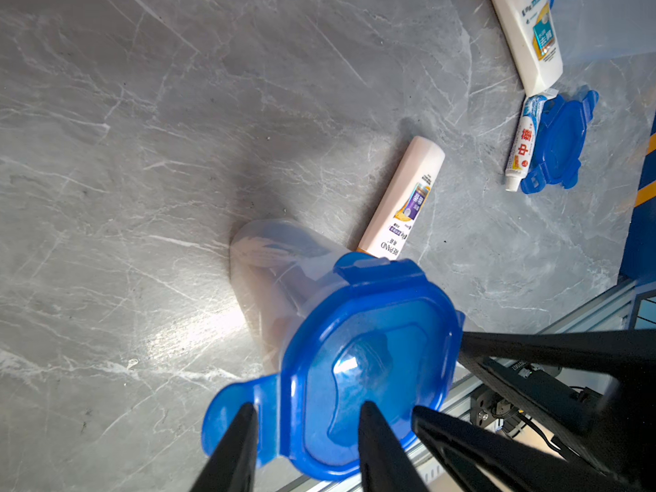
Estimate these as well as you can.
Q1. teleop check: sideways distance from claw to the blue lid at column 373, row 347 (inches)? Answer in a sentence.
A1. The lateral shift required before the jaws line up with the blue lid at column 373, row 347 is 1.0 inches right.

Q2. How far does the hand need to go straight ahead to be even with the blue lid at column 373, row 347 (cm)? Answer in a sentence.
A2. Along the gripper's pointing direction, the blue lid at column 373, row 347 lies ahead of the fingertips by 2.7 centimetres.

